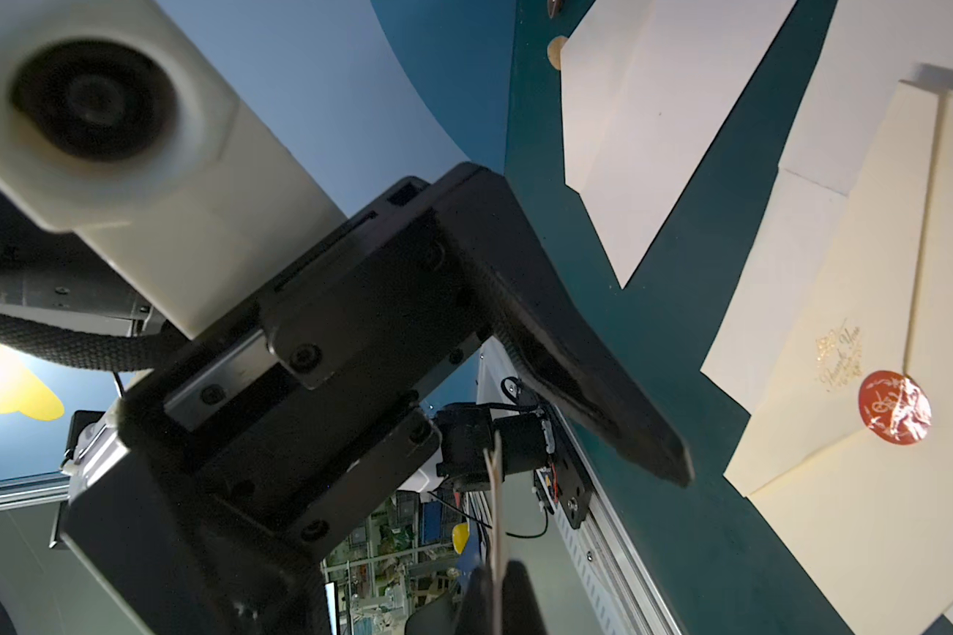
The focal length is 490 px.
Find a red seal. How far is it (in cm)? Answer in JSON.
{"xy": [894, 410], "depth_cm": 21.4}
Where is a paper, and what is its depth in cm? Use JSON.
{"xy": [665, 47], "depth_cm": 33.6}
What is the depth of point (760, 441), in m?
0.287
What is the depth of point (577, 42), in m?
0.384
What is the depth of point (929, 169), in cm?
19.3
